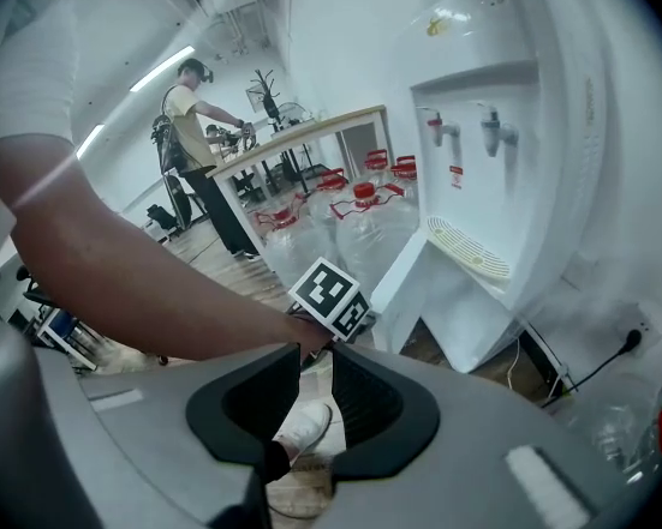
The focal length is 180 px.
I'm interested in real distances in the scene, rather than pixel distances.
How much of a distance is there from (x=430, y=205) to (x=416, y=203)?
0.127 meters

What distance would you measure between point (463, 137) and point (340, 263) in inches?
21.21

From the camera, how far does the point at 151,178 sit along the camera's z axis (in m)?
2.782

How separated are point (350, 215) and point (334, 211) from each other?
0.061 m

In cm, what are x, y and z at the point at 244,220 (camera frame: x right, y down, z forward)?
(-50.7, -26.2, 98.6)

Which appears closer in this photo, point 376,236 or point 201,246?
point 376,236

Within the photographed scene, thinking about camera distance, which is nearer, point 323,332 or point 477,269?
point 323,332

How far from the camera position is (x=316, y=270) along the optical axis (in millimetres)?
230

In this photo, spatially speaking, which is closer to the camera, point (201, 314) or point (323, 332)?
point (201, 314)

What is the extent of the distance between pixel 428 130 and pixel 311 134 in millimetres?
695

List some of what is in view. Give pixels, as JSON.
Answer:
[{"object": "white shoe", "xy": [297, 430]}]

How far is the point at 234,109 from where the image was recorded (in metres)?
2.713

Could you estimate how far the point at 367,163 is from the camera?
811 mm

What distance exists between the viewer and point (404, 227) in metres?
0.515

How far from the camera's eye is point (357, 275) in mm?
637

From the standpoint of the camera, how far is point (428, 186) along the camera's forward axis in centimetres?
37.2

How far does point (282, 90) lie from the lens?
2628 millimetres

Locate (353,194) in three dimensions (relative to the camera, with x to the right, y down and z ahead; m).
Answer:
(0.078, -0.231, 0.584)
